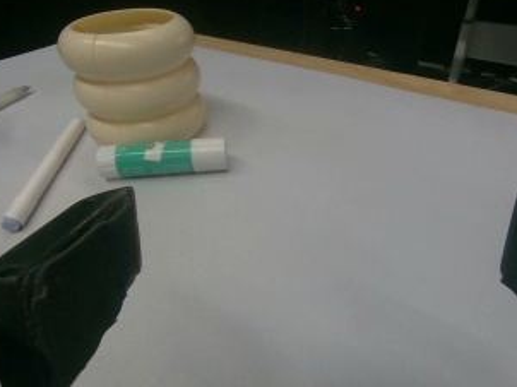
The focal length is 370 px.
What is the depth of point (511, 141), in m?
0.318
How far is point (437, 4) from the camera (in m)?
1.597
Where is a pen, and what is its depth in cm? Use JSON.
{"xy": [24, 202], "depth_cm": 25.3}
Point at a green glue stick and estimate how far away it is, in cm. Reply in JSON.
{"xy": [197, 154], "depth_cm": 28.0}
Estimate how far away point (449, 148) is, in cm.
31.2
